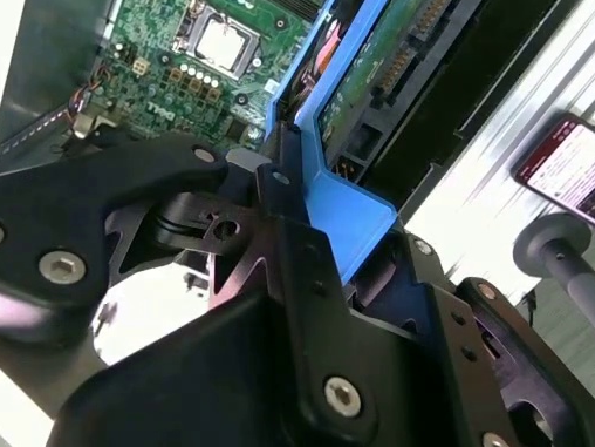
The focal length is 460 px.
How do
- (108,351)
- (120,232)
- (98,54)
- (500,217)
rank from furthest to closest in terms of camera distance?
(108,351) → (500,217) → (98,54) → (120,232)

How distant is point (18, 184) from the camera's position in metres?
0.077

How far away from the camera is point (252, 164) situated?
12.4 centimetres

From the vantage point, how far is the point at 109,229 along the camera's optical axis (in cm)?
9.2

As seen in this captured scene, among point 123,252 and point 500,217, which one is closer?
point 123,252

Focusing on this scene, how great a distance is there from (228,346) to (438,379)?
0.038 meters

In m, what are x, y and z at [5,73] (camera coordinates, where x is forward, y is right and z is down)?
(0.267, -0.174, -0.089)

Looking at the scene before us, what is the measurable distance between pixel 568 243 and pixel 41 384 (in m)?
0.536

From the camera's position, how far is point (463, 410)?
75mm

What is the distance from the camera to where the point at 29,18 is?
26.0 cm

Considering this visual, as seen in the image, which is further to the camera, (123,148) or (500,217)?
(500,217)

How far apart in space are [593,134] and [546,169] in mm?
51

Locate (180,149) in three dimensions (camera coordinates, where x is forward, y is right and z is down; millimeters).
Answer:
(107, -27, -17)

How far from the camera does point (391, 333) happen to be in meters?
0.093

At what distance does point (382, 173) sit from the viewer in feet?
0.431

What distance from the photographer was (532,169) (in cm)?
44.9

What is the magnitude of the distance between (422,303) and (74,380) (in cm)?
6.9

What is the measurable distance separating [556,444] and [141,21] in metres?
0.405

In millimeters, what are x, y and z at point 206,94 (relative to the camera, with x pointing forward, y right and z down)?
(413, -82, -116)

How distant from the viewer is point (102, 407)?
5.7cm

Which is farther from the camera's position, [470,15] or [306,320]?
[470,15]

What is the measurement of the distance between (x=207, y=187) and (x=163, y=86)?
34.0 centimetres

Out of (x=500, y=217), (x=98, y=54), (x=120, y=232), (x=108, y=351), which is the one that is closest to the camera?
(x=120, y=232)
